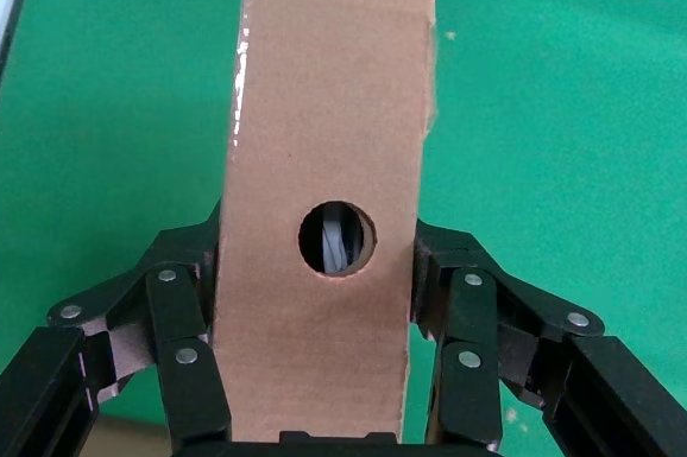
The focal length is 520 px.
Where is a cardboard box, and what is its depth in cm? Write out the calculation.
Location: (335, 61)
Edge pixels: (227, 166), (419, 184)
Span in the image = √((419 − 227)² + (184 − 166)²) = 193 px
Real span ≈ 5.0 cm
Depth = focal length × real span ÷ span in the image = 520 × 5.0 ÷ 193 = 13.5 cm
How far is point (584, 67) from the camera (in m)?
0.402
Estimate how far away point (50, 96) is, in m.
0.382
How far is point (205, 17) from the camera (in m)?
0.390
